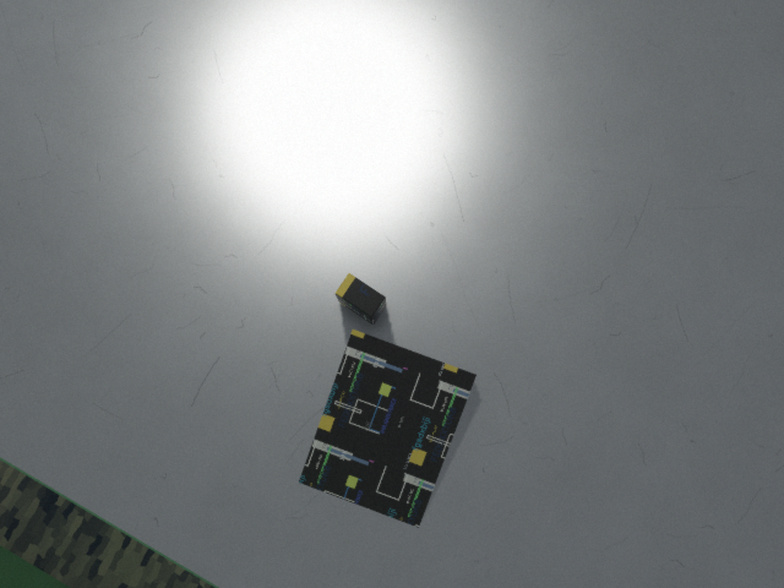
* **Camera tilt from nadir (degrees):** 7
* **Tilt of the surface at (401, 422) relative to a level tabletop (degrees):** 15
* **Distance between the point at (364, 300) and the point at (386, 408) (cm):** 8.4
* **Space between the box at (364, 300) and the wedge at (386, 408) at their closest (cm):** 1.0
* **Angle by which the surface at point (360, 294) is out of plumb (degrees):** 90
